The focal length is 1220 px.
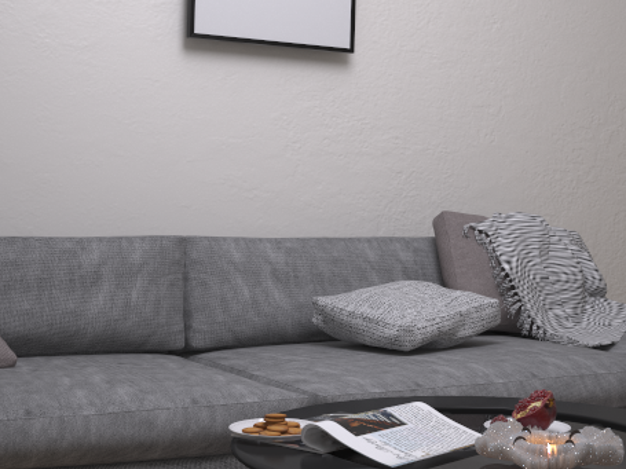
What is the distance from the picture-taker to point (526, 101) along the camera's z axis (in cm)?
444

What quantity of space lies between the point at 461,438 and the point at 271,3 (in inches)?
80.6

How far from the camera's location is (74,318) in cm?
330

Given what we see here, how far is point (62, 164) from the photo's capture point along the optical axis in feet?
12.1

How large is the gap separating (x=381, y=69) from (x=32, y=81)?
1.18 meters

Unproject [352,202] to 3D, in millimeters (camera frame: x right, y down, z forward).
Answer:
(136, -107, 4125)

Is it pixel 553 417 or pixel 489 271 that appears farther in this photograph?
pixel 489 271

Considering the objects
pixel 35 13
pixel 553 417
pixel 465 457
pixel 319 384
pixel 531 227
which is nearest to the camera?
pixel 465 457

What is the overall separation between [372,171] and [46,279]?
129 cm

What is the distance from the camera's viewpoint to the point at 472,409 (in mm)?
2565

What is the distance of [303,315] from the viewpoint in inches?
142

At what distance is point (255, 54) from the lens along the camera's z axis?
12.9 ft

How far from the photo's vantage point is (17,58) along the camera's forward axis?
142 inches

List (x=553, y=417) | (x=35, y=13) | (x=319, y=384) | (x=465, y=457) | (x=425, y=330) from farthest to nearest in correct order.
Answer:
(x=35, y=13) > (x=425, y=330) > (x=319, y=384) > (x=553, y=417) > (x=465, y=457)

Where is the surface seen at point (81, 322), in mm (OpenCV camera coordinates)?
(-604, 230, 3302)

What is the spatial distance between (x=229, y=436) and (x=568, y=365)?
1.01m

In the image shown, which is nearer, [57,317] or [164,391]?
[164,391]

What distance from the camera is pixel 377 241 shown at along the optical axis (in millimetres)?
3844

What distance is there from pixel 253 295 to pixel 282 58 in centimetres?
86

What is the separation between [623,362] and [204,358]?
116 cm

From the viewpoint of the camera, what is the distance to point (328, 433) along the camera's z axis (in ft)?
7.13

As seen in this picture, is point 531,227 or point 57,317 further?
point 531,227

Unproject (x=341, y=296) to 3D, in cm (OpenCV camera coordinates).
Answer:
(8, 18, 350)
